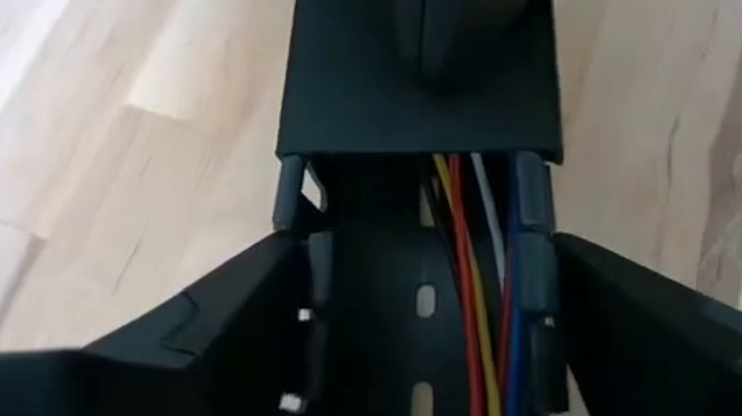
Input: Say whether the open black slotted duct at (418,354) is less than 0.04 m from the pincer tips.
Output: yes
